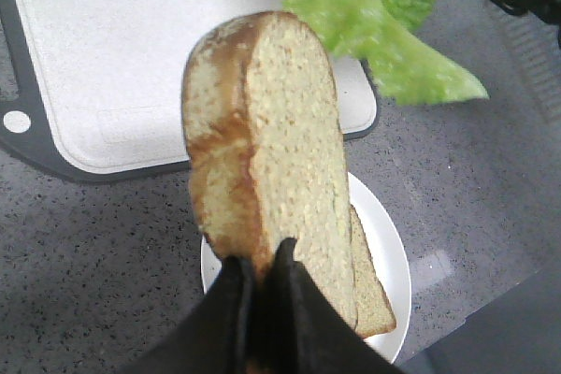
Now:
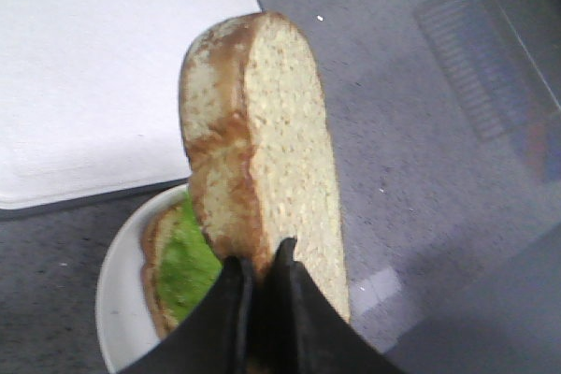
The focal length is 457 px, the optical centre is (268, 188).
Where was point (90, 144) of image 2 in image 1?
[171, 114]
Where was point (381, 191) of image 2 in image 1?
[449, 167]
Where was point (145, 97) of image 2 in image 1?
hidden
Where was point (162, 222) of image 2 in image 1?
hidden
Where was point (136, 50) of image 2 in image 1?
[210, 22]
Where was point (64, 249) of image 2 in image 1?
[151, 213]
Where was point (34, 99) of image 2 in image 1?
[119, 69]
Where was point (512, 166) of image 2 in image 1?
out of view
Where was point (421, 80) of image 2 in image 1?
[489, 54]
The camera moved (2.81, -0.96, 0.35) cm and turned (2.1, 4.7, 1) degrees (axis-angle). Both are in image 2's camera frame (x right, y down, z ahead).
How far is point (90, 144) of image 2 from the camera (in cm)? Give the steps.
In image 1: (171, 114)
Lens distortion: small
Without the rotation = (171, 114) rotated by (-2.1, -4.7, -1) degrees = (130, 132)
Shift in x = 130 - 90 = 40 px
Pixels from centre = 130 - 268 = -138 px
Depth = (focal length * move right - pixels from centre * move ahead) / shift = (457 * 2.81 - (-138) * 0.35) / 40 = (1284.17 - (-48.3)) / 40 = 1332.47 / 40 = 33.3 cm
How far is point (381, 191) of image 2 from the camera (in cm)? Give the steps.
In image 1: (449, 167)
Lens distortion: small
Without the rotation = (449, 167) rotated by (-2.1, -4.7, -1) degrees = (406, 181)
Shift in x = 406 - 381 = 25 px
Pixels from centre = 406 - 268 = 138 px
Depth = (focal length * move right - pixels from centre * move ahead) / shift = (457 * 2.81 - 138 * 0.35) / 25 = (1284.17 - 48.3) / 25 = 1235.87 / 25 = 49.4 cm
